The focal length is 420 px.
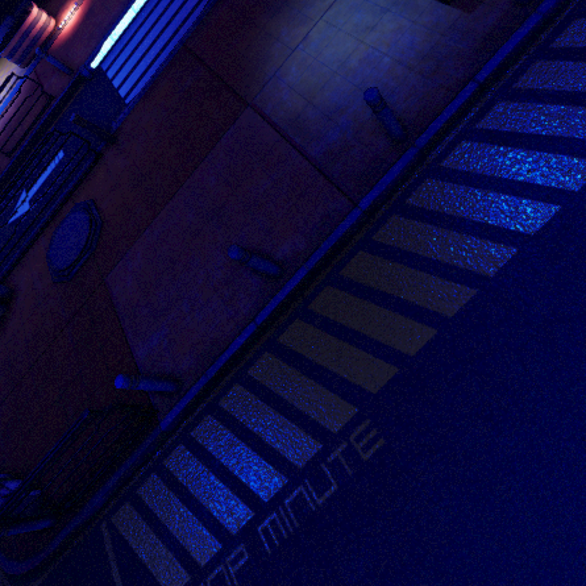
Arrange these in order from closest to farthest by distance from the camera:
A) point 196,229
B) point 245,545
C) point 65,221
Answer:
point 245,545
point 196,229
point 65,221

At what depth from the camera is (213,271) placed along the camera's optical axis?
25.9ft

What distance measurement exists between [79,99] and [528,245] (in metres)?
14.3

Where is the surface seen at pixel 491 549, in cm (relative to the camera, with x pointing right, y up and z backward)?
(216, -276, -450)

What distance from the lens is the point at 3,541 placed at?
9402mm

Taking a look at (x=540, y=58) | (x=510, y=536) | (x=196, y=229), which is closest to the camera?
(x=510, y=536)

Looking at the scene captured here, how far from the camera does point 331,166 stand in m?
6.90

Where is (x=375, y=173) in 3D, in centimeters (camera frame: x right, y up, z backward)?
(131, 187, -634)

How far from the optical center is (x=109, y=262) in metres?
9.96

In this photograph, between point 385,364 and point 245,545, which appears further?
point 245,545

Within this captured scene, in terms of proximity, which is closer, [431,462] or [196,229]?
[431,462]

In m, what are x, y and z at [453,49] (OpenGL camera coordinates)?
(2.50, 3.78, -6.05)

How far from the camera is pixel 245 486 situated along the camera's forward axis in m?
6.58

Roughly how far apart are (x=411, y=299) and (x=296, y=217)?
2474 mm

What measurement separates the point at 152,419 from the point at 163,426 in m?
0.34

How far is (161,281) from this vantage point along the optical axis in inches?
343

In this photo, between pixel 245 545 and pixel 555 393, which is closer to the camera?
pixel 555 393

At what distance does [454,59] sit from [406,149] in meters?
1.58

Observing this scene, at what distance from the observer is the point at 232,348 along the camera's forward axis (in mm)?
7164

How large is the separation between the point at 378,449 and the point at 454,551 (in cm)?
135

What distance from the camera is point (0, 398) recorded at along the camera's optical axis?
435 inches

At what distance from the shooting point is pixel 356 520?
215 inches

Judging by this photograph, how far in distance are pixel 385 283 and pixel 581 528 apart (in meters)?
3.52
